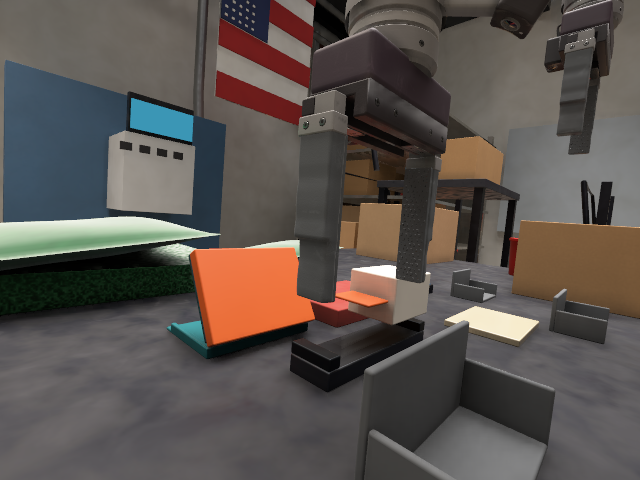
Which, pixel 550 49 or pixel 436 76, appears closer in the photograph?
pixel 550 49

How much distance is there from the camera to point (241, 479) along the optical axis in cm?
17.9

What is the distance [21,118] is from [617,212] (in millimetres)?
6010

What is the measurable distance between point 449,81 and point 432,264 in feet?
17.359

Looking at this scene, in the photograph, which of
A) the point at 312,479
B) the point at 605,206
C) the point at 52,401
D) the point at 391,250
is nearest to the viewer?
the point at 312,479

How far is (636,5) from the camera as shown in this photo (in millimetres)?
3867

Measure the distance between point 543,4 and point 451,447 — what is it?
0.270m

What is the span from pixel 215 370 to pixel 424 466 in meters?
0.212

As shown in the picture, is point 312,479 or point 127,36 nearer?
point 312,479

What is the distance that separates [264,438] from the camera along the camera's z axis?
21.3 cm

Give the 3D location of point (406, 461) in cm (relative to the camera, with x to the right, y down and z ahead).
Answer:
(3.9, 10.0, 14.5)

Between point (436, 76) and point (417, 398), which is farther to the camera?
point (436, 76)

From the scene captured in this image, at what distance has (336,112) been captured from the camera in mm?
172

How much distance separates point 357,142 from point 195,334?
278 mm

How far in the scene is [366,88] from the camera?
0.176m

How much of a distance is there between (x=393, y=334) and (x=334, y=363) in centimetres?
12.8

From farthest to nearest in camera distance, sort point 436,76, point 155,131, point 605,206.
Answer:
point 436,76 → point 155,131 → point 605,206

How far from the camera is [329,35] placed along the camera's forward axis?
5.274 m

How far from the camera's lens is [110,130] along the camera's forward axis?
270.3 centimetres

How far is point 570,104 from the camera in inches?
15.41

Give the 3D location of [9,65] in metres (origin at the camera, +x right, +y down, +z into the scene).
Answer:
(-2.163, -1.216, 2.234)

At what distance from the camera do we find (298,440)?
213 millimetres

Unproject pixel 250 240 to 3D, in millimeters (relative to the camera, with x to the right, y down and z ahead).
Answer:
(-1105, 8, 5099)
